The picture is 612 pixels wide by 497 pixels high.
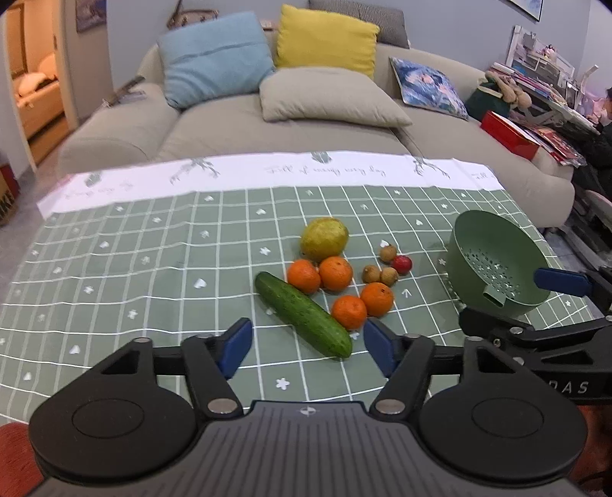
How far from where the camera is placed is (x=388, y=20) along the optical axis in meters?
1.025

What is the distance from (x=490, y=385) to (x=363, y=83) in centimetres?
103.0

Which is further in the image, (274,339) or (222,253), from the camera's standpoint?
(222,253)

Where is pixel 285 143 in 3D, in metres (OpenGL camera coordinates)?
(-0.055, 0.284, -0.693)

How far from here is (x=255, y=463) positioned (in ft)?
0.140

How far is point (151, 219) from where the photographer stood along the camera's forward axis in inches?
18.04

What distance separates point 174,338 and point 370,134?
2.425ft

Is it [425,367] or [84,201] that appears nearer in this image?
[425,367]

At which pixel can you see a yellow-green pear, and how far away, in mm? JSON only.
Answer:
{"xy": [323, 239], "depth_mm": 383}

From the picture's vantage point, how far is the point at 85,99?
5.772 feet

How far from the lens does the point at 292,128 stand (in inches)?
29.19

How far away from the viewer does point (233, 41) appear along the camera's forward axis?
2.866 feet

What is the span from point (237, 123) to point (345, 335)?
0.698 metres

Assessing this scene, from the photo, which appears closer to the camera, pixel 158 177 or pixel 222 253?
pixel 222 253

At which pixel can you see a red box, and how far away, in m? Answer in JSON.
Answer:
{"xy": [511, 134], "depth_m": 0.879}

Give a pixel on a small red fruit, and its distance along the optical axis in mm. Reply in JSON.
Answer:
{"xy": [402, 264], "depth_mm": 408}

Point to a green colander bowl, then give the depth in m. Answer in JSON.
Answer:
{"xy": [497, 264], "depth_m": 0.444}

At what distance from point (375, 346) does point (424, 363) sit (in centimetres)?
4.7

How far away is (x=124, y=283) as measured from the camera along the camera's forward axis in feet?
1.177

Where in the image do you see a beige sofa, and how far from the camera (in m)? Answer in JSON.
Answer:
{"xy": [220, 130], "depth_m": 0.730}

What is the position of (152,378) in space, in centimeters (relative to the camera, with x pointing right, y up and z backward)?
(-4.4, -3.5, -6.6)

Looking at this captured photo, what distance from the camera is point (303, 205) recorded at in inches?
20.24

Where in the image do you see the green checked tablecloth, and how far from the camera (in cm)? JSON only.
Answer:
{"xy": [134, 275], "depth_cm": 36.9}
